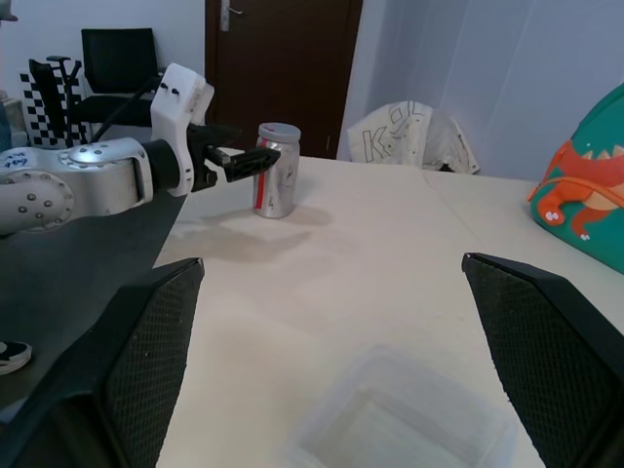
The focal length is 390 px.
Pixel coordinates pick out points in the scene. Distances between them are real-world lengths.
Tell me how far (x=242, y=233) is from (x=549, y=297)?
1.330 feet

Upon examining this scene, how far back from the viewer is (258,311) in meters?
0.344

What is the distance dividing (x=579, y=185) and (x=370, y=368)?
469 millimetres

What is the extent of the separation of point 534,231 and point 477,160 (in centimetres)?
80.0

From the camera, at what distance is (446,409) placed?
0.924 feet

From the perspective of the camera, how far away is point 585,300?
7.1cm

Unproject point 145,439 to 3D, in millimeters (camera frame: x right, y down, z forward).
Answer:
(-29, 35, 66)

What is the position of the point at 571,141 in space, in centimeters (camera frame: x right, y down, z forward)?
(40.9, -14.7, 60.4)

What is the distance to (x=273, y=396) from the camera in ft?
0.881

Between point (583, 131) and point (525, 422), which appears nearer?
point (525, 422)

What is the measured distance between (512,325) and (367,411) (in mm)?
215

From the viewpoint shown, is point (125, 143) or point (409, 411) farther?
point (125, 143)

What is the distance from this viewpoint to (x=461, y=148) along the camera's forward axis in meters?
1.364

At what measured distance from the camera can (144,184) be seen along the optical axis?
355mm

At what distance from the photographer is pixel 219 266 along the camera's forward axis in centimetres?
39.2

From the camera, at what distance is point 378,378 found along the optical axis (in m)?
0.296

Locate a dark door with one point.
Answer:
(281, 68)
